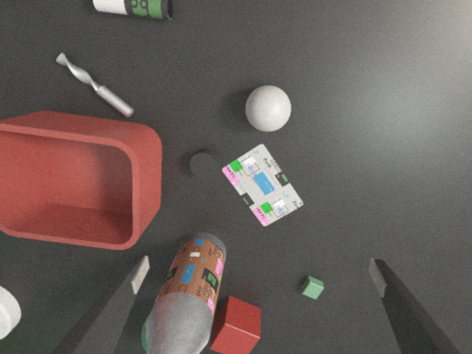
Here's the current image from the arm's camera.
Q: Tell the distance of the fingers tips to the bottle at x=184, y=308. Reply in plain English.
A: I estimate 14.2 cm.
Q: Looking at this photo, what's the depth of the card at x=262, y=185? Reply in plain English.
A: The card at x=262, y=185 sits about 33.9 cm away.
Q: Am I, at my fingertips, closer than 13 cm to the block at x=236, y=329? Yes or no?
A: No.
